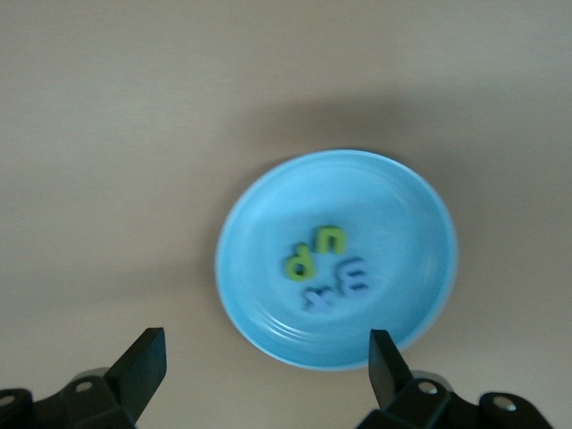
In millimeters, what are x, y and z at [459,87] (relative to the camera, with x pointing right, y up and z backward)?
(138, 106, -278)

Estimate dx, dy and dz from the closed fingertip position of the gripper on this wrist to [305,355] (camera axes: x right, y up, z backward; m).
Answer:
(0.026, -0.065, -0.157)

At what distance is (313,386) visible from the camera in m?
0.35

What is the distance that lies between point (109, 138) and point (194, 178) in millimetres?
72

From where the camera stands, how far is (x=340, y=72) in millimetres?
270

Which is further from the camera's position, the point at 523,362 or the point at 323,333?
the point at 523,362

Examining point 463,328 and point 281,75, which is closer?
point 281,75

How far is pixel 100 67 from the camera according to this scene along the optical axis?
0.26 meters

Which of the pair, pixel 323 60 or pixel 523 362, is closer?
pixel 323 60

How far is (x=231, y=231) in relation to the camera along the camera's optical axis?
0.28 metres

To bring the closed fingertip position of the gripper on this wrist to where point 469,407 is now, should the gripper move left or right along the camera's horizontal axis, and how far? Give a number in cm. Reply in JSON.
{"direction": "right", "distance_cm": 6.4}

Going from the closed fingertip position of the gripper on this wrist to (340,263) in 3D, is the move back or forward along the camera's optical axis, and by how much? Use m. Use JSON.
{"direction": "forward", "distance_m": 0.147}

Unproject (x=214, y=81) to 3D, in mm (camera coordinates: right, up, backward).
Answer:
(-58, 105, -266)

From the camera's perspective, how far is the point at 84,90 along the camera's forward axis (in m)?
0.26

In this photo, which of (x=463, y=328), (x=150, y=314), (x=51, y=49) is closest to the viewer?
(x=51, y=49)

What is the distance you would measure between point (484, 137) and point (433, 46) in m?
0.09

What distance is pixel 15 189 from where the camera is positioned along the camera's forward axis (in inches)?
11.01

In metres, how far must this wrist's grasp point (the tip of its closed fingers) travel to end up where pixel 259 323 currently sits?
0.15

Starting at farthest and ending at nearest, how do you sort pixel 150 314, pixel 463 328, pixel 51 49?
1. pixel 463 328
2. pixel 150 314
3. pixel 51 49

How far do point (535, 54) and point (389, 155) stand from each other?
138mm

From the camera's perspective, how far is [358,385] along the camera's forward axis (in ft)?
1.18

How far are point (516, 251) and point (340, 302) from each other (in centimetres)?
17.3

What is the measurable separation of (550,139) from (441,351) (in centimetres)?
22.2

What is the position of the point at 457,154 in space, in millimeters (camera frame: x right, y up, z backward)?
(144, 55, -294)

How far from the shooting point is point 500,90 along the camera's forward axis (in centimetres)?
28.1

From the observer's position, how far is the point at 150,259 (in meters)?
0.30

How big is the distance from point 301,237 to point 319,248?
0.060 feet
